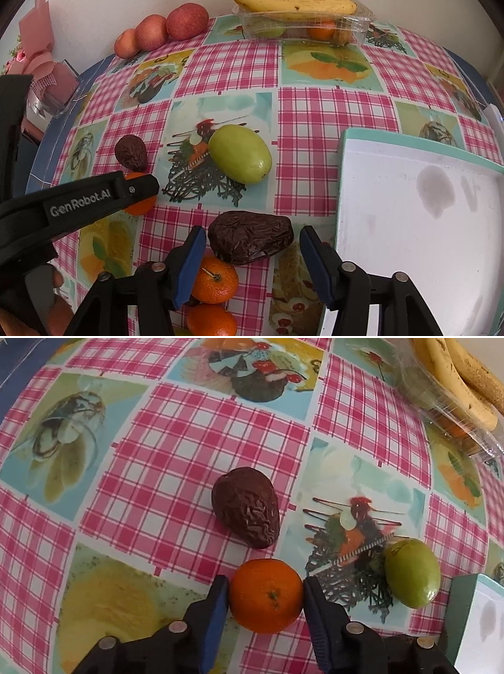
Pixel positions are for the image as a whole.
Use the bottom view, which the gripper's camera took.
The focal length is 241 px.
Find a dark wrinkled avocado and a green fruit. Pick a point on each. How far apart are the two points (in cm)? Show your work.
Dark wrinkled avocado: pixel (248, 507), depth ≈ 11.6 cm
Green fruit: pixel (412, 573), depth ≈ 12.3 cm
Gap across the image ≈ 10.5 cm
Depth gap = 12.3 - 11.6 = 0.7 cm
Total distance = √(gap across the image² + depth gap²) = √(10.5² + 0.7²) = 10.5 cm
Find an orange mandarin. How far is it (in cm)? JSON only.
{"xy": [266, 596], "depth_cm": 10.3}
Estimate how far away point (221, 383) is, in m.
0.157
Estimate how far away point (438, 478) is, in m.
0.181
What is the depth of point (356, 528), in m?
0.155
